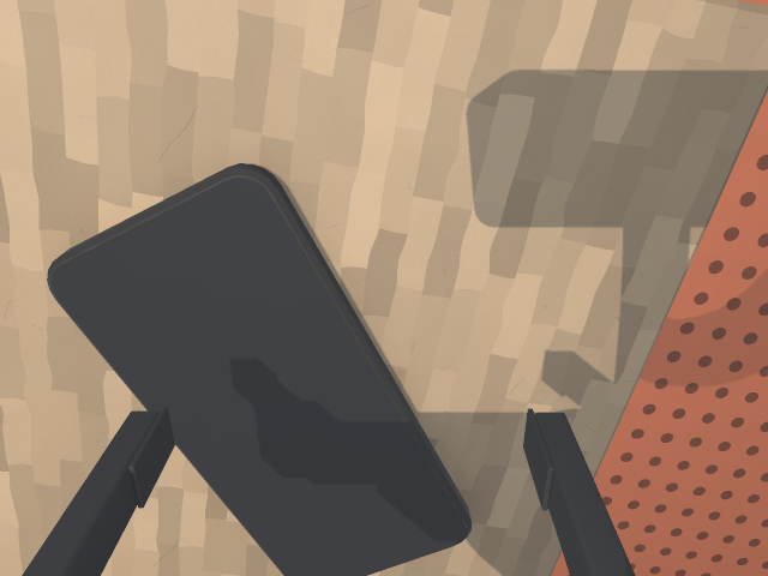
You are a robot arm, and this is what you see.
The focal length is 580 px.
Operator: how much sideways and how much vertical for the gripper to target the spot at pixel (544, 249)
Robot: Right by 5.3 centimetres / up by 2.5 centimetres
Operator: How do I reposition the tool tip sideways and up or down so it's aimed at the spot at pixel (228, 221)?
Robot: Left by 3.3 centimetres / up by 3.6 centimetres
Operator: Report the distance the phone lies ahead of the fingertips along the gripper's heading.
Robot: 3.9 centimetres
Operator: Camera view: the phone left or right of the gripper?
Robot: Left
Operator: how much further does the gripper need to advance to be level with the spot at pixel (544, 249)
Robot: 4.8 centimetres
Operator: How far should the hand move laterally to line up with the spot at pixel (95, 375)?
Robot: Left by 8.3 centimetres
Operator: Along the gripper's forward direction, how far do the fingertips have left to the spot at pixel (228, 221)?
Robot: 3.8 centimetres
